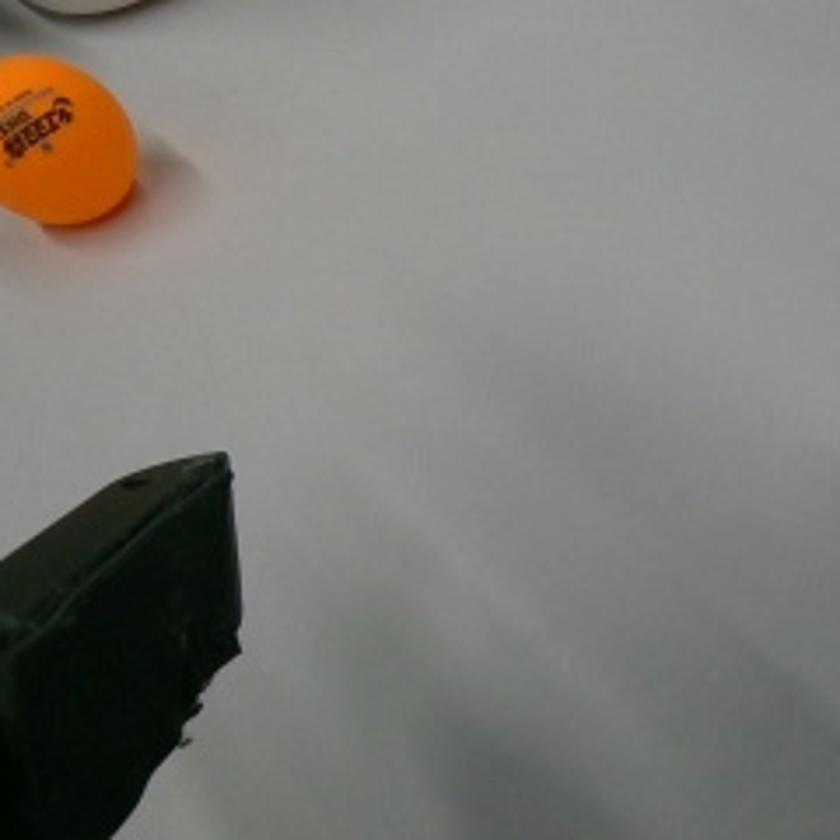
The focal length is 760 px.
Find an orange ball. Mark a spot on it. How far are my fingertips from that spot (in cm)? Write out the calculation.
Where the fingertips would meet: pixel (591, 464), depth ≈ 11.2 cm
Orange ball: pixel (40, 124), depth ≈ 17.7 cm
Ahead = object depth − fingertip depth = 17.7 − 11.2 = 6.5 cm
Right of the fingertips ≈ -12.4 cm
Down from the fingertips ≈ -7.6 cm
Distance = √(ahead² + right² + down²) = √(6.5² + (-12.4)² + (-7.6)²) = 15.9 cm
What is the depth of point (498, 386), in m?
0.16
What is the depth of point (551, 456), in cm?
15.1
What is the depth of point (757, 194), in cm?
19.0
